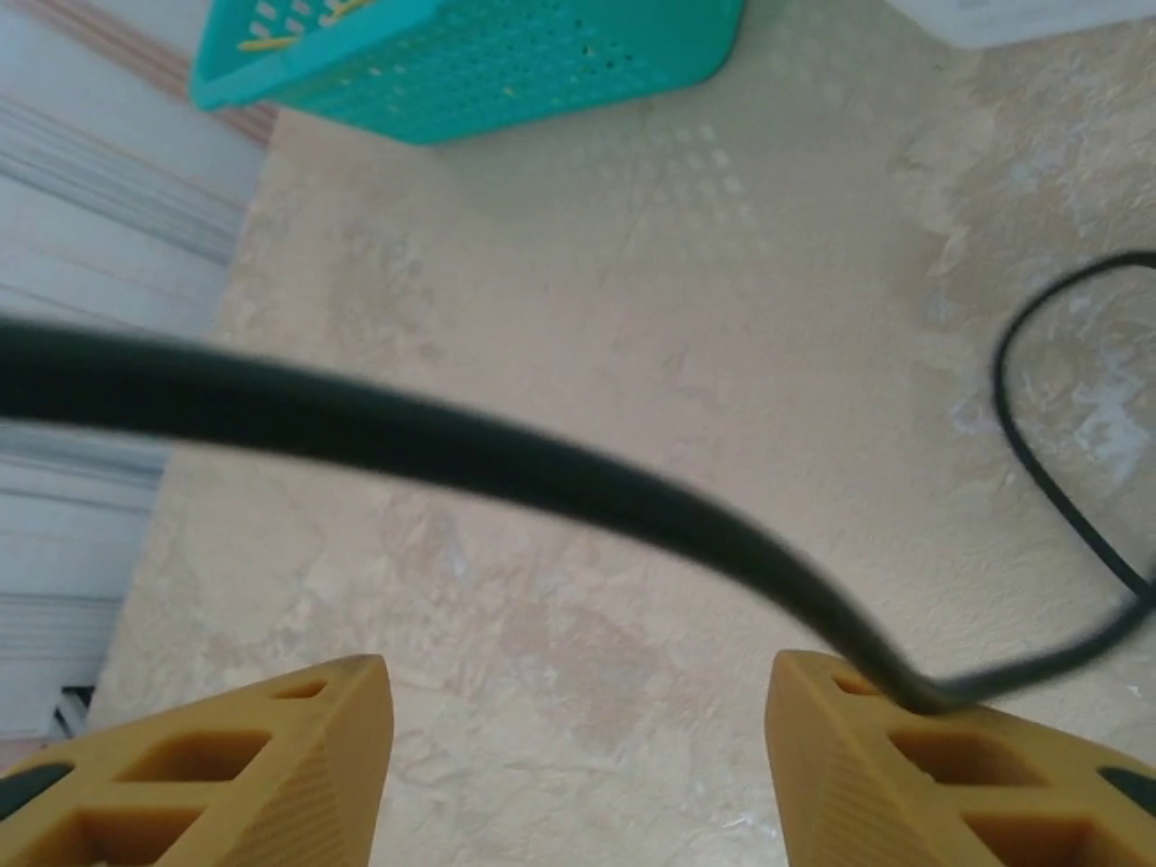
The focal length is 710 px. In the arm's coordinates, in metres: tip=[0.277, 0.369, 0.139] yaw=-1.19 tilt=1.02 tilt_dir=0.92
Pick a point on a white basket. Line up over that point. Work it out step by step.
White basket: at (985, 31)
Where the gripper would land: (883, 688)
Gap right in the picture ≈ 0.057 m
Gap up in the picture ≈ 0.162 m
Picture right, in the arm's axes = (cos(yaw), sin(yaw)) = (cos(-1.19), sin(-1.19)) = (0.372, -0.928)
Picture up, in the arm's axes = (-sin(yaw), cos(yaw)) = (0.928, 0.372)
Move = gap right × picture right + gap up × picture up = 0.057 × (0.372, -0.928) + 0.162 × (0.928, 0.372) = (0.172, 0.007) m
Target = tip + move = (0.277, 0.369) + (0.172, 0.007) = (0.449, 0.376) m
Distance to move = √(0.172² + 0.007²) = 0.172 m
Lined up before moving (within 0.02 m)? 0.172 ≥ 0.02, so no
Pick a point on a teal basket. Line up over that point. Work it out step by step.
Teal basket: at (410, 71)
Where the gripper would land: (883, 688)
Gap right in the picture ≈ -0.120 m
Gap up in the picture ≈ 0.225 m
Picture right, in the arm's axes = (cos(yaw), sin(yaw)) = (cos(-1.19), sin(-1.19)) = (0.372, -0.928)
Picture up, in the arm's axes = (-sin(yaw), cos(yaw)) = (0.928, 0.372)
Move = gap right × picture right + gap up × picture up = -0.120 × (0.372, -0.928) + 0.225 × (0.928, 0.372) = (0.164, 0.195) m
Target = tip + move = (0.277, 0.369) + (0.164, 0.195) = (0.441, 0.564) m
Distance to move = √(0.164² + 0.195²) = 0.255 m
Lined up before moving (within 0.02 m)? 0.255 ≥ 0.02, so no
